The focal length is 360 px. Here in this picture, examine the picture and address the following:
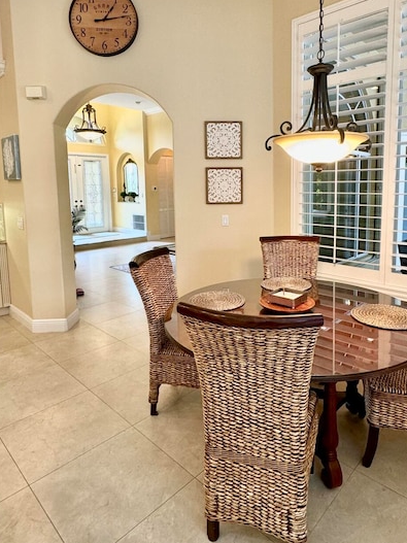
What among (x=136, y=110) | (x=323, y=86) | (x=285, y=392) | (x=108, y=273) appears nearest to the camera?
(x=285, y=392)

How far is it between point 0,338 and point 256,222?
9.05ft

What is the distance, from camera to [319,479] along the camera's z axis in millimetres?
1955

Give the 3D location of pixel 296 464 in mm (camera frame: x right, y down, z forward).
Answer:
(342, 675, 1383)

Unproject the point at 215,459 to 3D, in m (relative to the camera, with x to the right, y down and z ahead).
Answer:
(0.06, 0.71, 1.53)

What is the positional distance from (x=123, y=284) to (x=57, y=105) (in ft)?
9.40

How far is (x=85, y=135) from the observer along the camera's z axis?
293 inches

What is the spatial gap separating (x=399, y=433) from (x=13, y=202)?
3.94m

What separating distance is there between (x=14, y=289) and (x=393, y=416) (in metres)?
3.91

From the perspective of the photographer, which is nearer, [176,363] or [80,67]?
[176,363]

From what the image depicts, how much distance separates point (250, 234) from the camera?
11.7 feet

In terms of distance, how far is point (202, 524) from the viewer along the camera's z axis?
177 cm

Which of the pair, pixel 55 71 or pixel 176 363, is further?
pixel 55 71

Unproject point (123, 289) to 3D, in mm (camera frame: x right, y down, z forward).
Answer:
(-1126, 198, 5404)

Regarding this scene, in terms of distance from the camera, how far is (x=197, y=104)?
3.27m

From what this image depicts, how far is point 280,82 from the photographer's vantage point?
3158 millimetres

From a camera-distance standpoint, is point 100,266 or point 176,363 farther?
point 100,266

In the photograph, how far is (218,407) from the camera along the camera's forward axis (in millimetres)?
1437

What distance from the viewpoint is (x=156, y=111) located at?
8410 mm

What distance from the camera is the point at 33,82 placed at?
3282 mm

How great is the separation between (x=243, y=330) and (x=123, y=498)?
127cm

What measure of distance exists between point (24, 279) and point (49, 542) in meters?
2.73

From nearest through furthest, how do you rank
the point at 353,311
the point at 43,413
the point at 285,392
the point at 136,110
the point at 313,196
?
the point at 285,392, the point at 353,311, the point at 43,413, the point at 313,196, the point at 136,110
